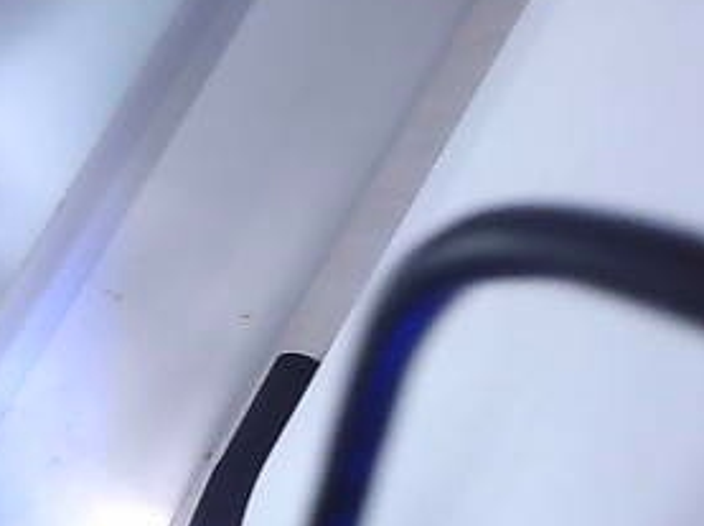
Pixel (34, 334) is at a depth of 0.687 m.
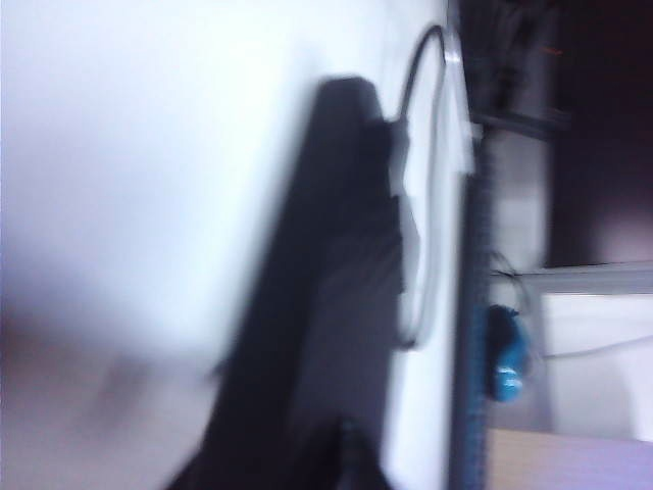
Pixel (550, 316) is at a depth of 0.836 m.
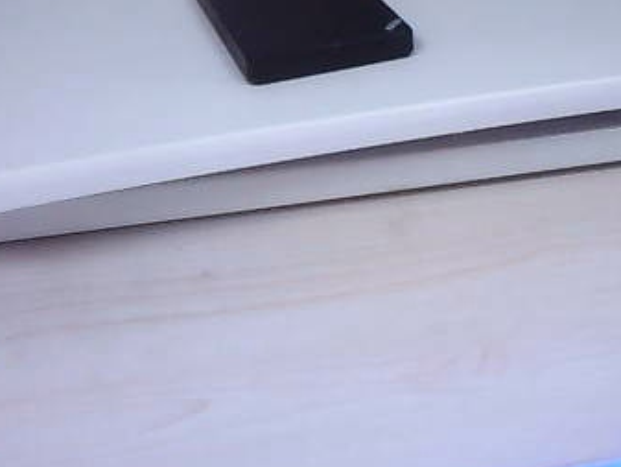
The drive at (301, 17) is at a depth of 0.403 m.
